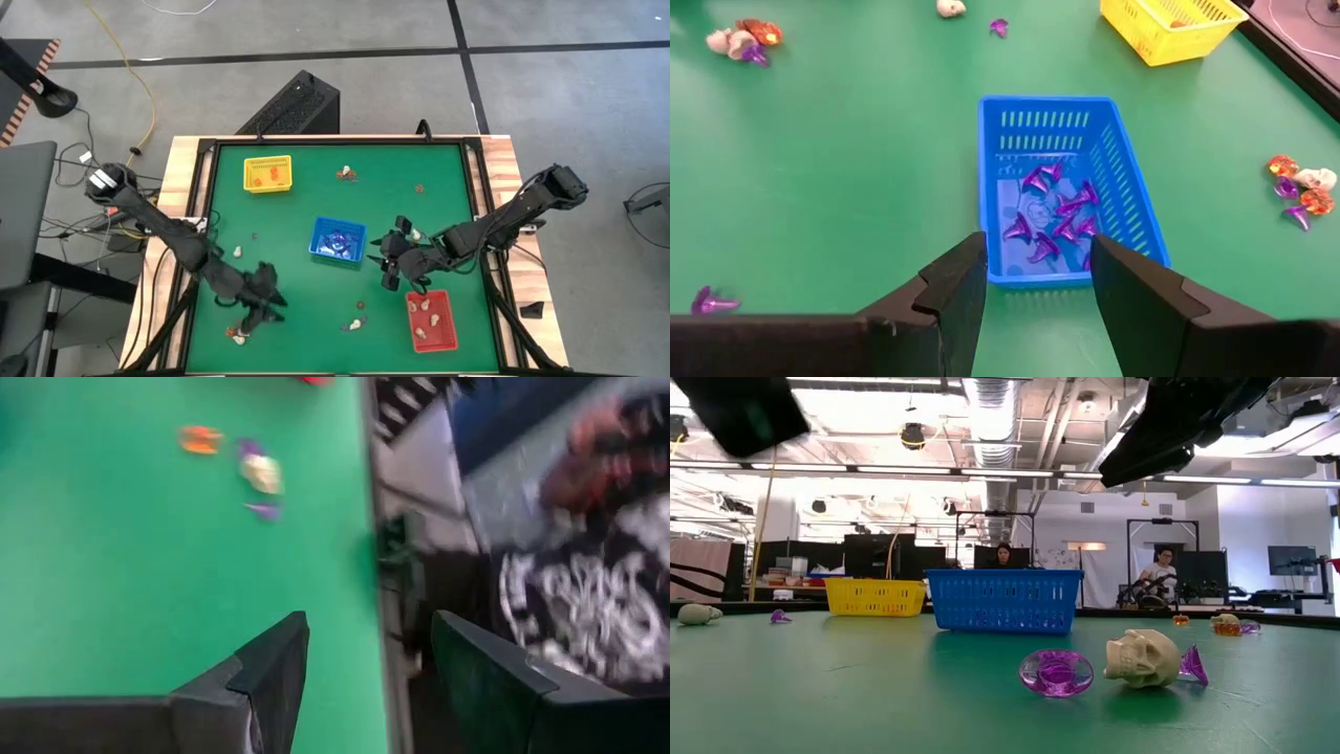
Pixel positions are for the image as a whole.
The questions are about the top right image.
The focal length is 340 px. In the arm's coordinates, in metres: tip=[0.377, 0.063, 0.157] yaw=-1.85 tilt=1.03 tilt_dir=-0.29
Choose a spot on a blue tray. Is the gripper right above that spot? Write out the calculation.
Blue tray: pixel (1068, 188)
Going straight down, the gripper lands at: (1021, 352)
Gap right in the image ≈ 0.041 m
Gap up in the image ≈ 0.129 m
Image right, in the arm's axes = (cos(yaw), sin(yaw)) = (cos(-1.85), sin(-1.85)) = (-0.276, -0.961)
Image up, in the arm's axes = (-sin(yaw), cos(yaw)) = (0.961, -0.276)
Move = gap right · image right + gap up · image up = 0.041 · (-0.276, -0.961) + 0.129 · (0.961, -0.276) = (0.113, -0.075) m
Goal = tip + move = (0.377, 0.063) + (0.113, -0.075) = (0.490, -0.012) m
Length of the move = √(0.113² + (-0.075)²) = 0.136 m
Lined up (within 0.02 m)? 0.136 ≥ 0.02, so no
